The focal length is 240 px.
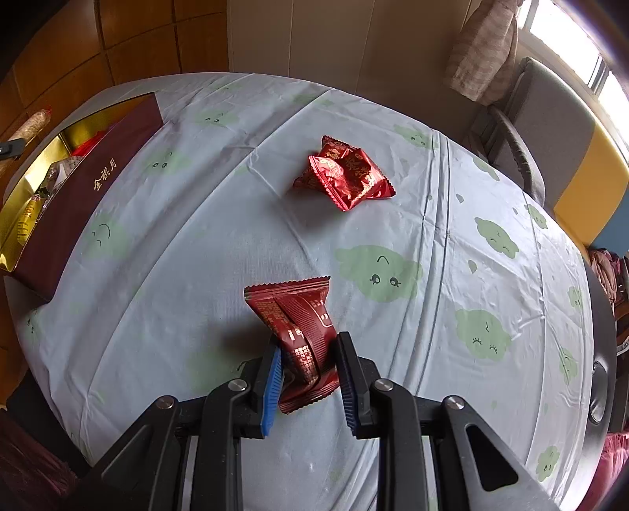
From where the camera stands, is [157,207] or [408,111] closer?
[157,207]

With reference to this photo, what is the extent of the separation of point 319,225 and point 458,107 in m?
1.160

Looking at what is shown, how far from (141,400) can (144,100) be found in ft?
1.025

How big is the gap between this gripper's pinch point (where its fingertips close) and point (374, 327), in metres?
0.044

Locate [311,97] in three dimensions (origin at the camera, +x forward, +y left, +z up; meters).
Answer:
(0.282, -0.003, 0.257)

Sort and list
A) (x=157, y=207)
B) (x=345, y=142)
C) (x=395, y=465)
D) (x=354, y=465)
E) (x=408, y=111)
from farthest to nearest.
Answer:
(x=408, y=111), (x=345, y=142), (x=157, y=207), (x=354, y=465), (x=395, y=465)

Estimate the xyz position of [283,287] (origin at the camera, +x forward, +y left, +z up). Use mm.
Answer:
(121, 13, -6)

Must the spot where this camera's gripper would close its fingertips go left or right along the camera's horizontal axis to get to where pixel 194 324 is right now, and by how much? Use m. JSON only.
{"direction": "left", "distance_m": 0.071}

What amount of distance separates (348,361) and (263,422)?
42 mm

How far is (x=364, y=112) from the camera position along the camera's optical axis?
27.3 centimetres

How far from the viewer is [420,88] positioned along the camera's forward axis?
0.781 meters

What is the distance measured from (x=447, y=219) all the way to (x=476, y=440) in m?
0.202

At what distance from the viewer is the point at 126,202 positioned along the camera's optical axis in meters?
0.171

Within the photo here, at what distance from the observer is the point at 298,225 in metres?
0.174

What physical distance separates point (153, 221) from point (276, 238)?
10.6 centimetres

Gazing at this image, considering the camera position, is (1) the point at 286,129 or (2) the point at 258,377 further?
(1) the point at 286,129

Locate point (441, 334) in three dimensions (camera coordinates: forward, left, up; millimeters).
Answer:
(150, -94, -43)

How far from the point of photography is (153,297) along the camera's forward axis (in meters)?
0.137

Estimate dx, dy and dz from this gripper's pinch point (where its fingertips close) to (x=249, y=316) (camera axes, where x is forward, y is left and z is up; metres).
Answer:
(0.011, 0.037, 0.011)

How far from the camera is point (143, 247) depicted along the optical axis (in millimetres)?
153

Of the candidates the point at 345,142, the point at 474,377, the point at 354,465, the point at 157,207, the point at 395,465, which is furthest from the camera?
the point at 345,142

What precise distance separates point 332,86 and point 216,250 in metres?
1.270

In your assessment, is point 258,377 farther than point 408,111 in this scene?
No

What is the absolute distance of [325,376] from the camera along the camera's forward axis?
10.3 centimetres

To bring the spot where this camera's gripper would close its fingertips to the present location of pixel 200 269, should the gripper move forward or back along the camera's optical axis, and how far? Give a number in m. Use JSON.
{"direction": "forward", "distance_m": 0.020}

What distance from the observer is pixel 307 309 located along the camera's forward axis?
11.6cm

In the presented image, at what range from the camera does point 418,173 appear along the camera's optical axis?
0.736 feet
